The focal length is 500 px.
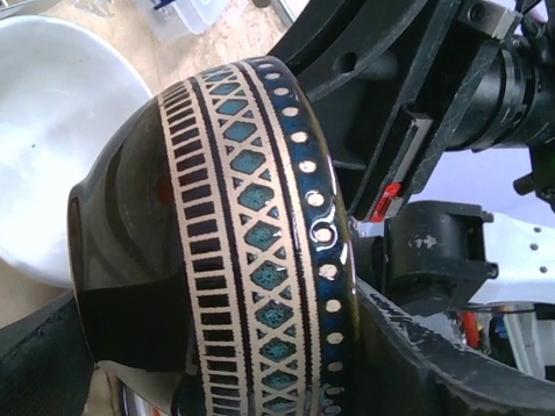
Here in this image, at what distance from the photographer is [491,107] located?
20.1 cm

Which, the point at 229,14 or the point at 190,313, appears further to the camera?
the point at 229,14

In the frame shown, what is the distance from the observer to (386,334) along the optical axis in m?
0.08

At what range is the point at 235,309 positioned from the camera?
8.9cm

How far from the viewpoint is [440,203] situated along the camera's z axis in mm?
414

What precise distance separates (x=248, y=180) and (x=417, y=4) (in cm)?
10.3

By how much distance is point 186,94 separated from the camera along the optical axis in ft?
0.34

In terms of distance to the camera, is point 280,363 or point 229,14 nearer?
point 280,363

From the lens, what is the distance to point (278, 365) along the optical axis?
0.301 feet

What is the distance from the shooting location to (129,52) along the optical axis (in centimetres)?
32.7

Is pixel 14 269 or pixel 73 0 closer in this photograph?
pixel 14 269

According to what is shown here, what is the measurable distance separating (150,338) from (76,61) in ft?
0.58

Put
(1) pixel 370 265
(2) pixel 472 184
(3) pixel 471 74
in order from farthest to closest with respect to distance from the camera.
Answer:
(2) pixel 472 184 > (1) pixel 370 265 > (3) pixel 471 74

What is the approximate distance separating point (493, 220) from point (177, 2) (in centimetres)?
29.0

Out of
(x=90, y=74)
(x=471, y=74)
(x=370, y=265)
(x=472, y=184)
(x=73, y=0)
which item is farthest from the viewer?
(x=472, y=184)

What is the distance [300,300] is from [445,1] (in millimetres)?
120

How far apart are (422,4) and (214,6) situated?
0.22 metres

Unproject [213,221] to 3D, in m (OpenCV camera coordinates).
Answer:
(-0.012, 0.002, 0.090)

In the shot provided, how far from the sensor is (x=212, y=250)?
8.9 centimetres

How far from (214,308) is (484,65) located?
135 millimetres

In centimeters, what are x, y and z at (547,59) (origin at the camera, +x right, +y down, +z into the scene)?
(11.0, -6.0, 20.8)

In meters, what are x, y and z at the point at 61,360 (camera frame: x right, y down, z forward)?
(-0.042, 0.029, 0.094)

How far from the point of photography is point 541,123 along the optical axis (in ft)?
0.73
